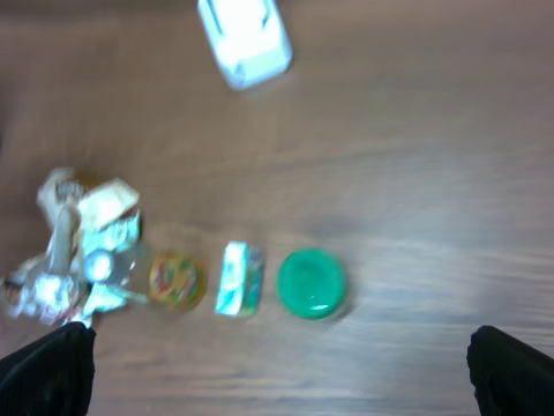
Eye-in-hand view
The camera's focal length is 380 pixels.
Pixel (60, 358) lies at roughly 83 mm from the camera.
The segment joining pixel (405, 200) and pixel (111, 254) has a length of 313 mm.
By my estimate, pixel (83, 202) is 494 mm from the camera.
From where the picture was taken, pixel (111, 254) is about 329 mm away.
The segment joining pixel (83, 202) and pixel (239, 69) has a length of 270 mm.
